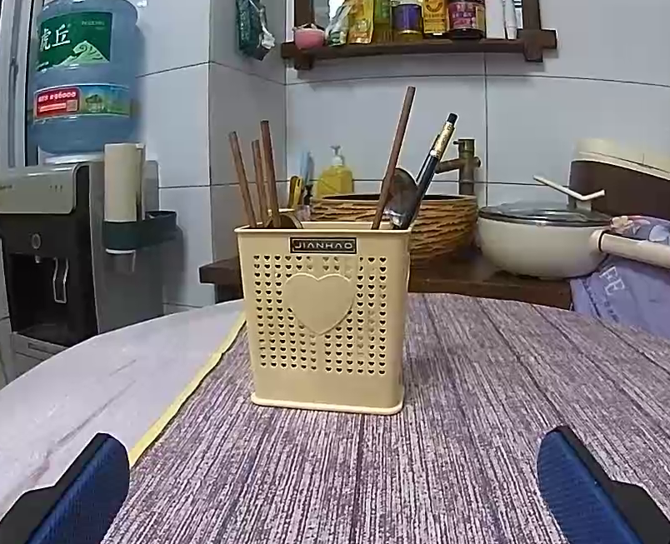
What is the distance between the camera and the ladle @ (402,192)? (Unit: cm)
=> approx. 42.4 centimetres
So is the utensil holder @ (326,318) further from the camera than 20 centimetres, would you say? (yes/no)
=> yes
From the camera, how far is the surface at (503,61)? (Unit: cm)
=> approx. 125.6 centimetres
What distance separates the surface at (564,142) from the camera? (Unit: cm)
=> approx. 124.2 centimetres
